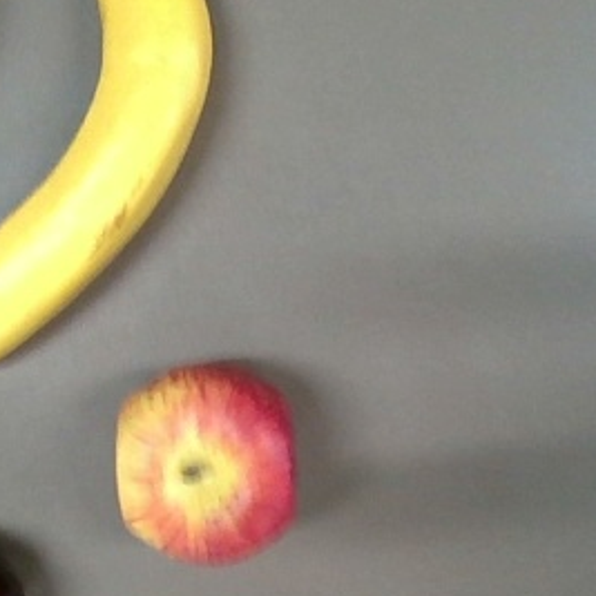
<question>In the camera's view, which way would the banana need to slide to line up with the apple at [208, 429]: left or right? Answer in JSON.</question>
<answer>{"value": "right"}</answer>
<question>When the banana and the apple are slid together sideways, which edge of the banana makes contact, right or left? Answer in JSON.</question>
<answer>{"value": "right"}</answer>
